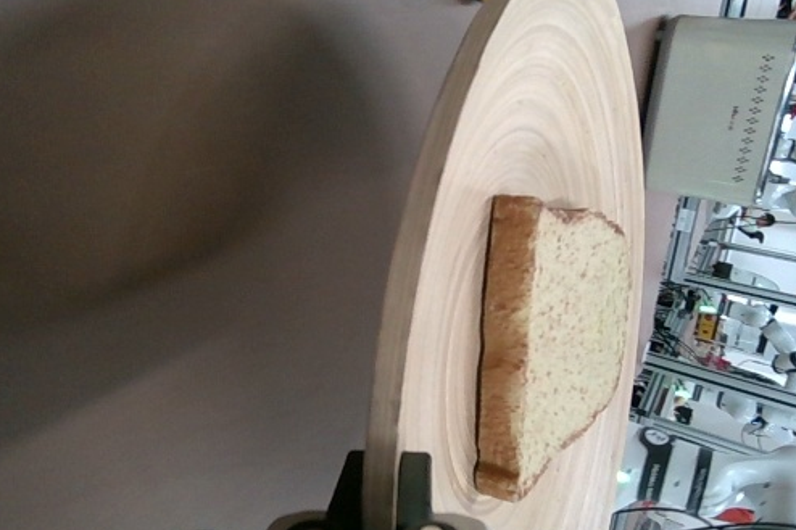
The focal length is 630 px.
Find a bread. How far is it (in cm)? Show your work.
Pixel: (555, 342)
Edge pixels: (545, 470), (562, 208)
Size in pixels = √((562 − 545)² + (470 − 208)²) = 263 px
Real size ≈ 10.7 cm
Depth = focal length × real size ÷ size in pixels = 630 × 10.7 ÷ 263 = 25.6 cm
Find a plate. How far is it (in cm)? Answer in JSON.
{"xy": [534, 173], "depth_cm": 24.6}
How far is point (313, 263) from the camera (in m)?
0.29
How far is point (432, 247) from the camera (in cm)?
14.1
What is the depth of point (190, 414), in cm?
24.4
